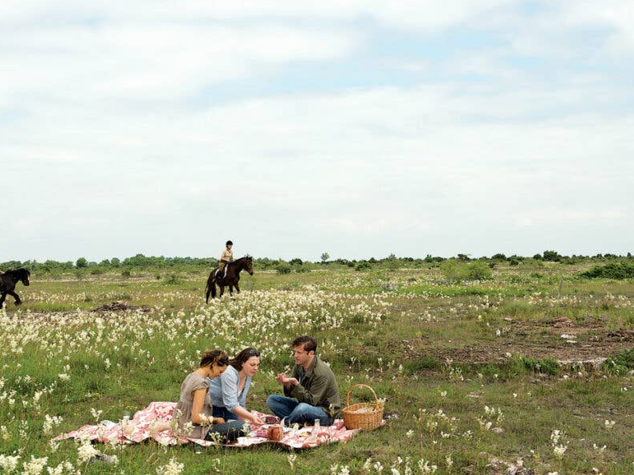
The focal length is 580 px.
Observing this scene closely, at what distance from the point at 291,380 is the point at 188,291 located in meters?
25.9

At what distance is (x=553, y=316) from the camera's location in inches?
797

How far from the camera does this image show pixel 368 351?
16084mm

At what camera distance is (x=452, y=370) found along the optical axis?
1468 cm

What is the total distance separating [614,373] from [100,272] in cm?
6073

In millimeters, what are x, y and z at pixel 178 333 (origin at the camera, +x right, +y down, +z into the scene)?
(-4240, 2939, 17623)

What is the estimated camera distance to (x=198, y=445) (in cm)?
887

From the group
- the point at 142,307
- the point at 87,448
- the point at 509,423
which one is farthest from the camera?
the point at 142,307

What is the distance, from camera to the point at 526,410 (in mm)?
11765

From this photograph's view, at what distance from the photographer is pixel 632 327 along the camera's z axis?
18.4m

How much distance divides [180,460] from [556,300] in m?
19.5

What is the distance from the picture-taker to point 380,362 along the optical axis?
1491 cm

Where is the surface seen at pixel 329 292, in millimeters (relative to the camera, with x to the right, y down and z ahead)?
(601, 2678, 28156)

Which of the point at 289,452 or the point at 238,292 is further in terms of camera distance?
the point at 238,292

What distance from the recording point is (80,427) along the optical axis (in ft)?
32.5

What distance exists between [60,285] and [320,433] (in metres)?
39.9

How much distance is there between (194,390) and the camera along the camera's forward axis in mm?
9096

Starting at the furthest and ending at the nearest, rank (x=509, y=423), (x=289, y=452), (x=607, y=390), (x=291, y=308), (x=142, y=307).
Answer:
1. (x=142, y=307)
2. (x=291, y=308)
3. (x=607, y=390)
4. (x=509, y=423)
5. (x=289, y=452)

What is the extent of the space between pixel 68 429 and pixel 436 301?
17227 millimetres

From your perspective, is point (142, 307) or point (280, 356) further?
point (142, 307)

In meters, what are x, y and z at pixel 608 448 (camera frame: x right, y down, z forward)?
(4.68, 3.40, 9.62)

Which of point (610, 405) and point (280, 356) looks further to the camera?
point (280, 356)

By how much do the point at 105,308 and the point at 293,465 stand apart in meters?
18.7
